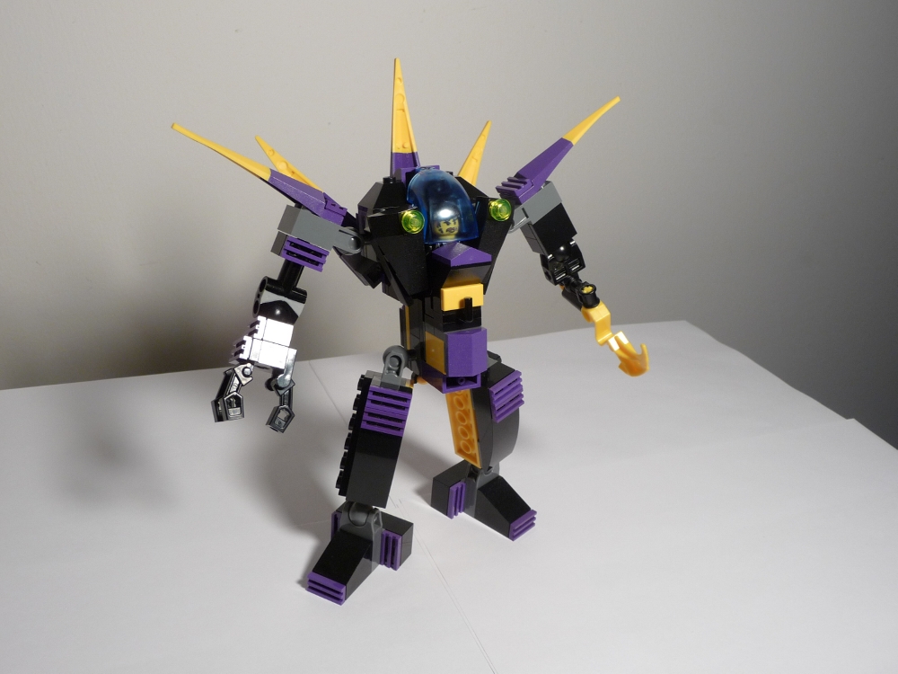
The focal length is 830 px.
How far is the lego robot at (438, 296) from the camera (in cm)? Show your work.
Edge pixels: (398, 59), (395, 570)
True size ≈ 20.7 cm
Size in pixels = √((398 − 395)² + (570 − 59)²) = 511 px
Depth = focal length × true size ÷ size in pixels = 830 × 20.7 ÷ 511 = 33.6 cm
